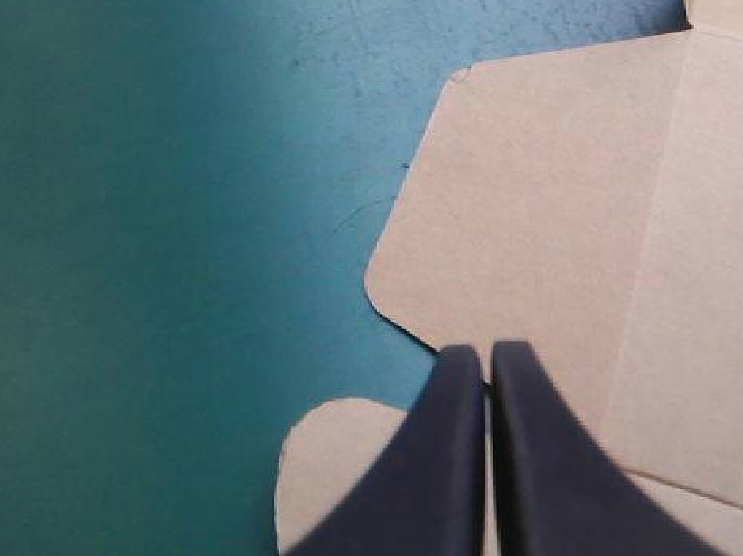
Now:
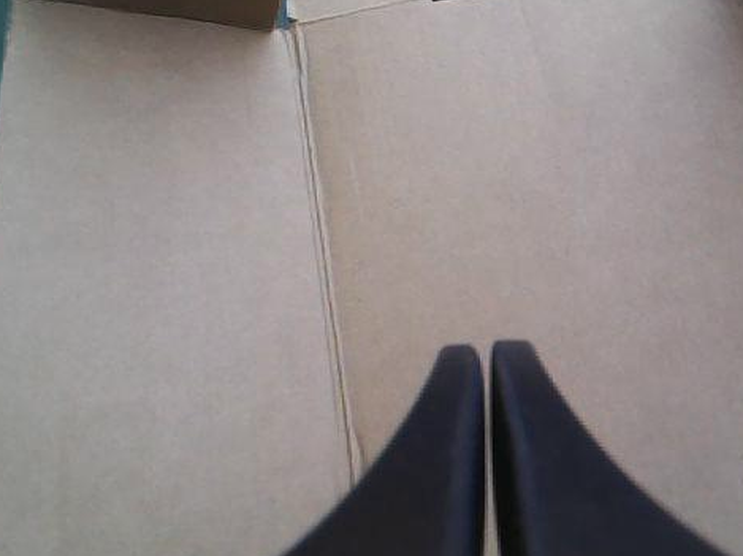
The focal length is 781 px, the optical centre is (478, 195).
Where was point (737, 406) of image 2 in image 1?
[741, 412]
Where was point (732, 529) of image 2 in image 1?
[737, 536]
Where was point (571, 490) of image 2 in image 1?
on the gripper
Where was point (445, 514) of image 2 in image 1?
on the gripper
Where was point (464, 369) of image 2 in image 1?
on the gripper
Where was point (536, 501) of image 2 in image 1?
on the gripper
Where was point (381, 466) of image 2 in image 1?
on the gripper
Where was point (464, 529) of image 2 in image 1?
on the gripper
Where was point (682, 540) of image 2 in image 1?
on the gripper
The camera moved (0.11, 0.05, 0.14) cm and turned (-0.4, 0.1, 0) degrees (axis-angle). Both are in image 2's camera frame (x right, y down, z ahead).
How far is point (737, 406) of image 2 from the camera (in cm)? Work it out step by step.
Same point in image 1: (741, 412)
Lens distortion: small
Without the rotation = (741, 412) rotated by (0.4, -0.1, 0) degrees = (739, 406)
Parallax in x = 739 - 737 = 2 px, too small to triangulate
Depth: about 26.5 cm
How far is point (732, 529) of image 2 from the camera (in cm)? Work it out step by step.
Same point in image 1: (737, 536)
Lens distortion: small
Without the rotation = (737, 536) rotated by (0.4, -0.1, 0) degrees = (735, 529)
Parallax in x = 735 - 732 = 3 px, too small to triangulate
Depth: about 24.2 cm
